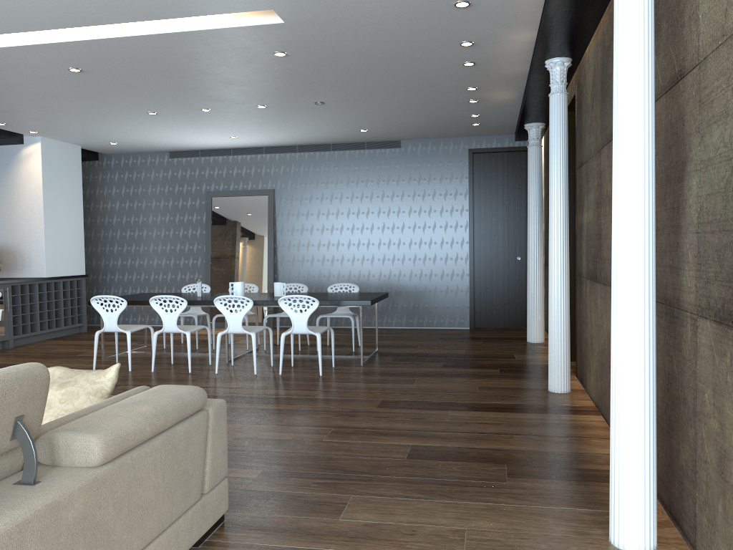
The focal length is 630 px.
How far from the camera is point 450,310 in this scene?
10.0 meters

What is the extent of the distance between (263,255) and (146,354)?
9.93 ft

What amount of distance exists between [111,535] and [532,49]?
500 centimetres

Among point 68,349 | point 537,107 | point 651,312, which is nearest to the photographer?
point 651,312

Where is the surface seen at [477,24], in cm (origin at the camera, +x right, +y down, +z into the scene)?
(86, -192, 488)

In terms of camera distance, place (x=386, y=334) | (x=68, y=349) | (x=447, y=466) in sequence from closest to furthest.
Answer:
(x=447, y=466)
(x=68, y=349)
(x=386, y=334)

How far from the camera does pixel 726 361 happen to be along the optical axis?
2.26 metres

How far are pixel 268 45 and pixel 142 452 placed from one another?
13.0 ft

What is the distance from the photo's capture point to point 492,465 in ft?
12.3

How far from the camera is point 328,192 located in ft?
33.9

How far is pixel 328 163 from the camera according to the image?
1031cm

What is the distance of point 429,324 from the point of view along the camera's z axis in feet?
33.2

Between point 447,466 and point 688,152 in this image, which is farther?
point 447,466

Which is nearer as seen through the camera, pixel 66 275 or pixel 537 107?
pixel 537 107

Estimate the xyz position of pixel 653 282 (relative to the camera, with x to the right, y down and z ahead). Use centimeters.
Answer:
(120, 3, 265)

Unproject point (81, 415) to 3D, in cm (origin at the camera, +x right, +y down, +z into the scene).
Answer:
(-108, 53, 239)

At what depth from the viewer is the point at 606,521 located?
2.97m

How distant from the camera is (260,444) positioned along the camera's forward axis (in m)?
4.23

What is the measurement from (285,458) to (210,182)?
24.9ft

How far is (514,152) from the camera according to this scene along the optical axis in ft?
32.2

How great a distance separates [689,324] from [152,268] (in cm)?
973

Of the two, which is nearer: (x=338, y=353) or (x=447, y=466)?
(x=447, y=466)

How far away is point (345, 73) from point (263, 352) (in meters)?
3.62
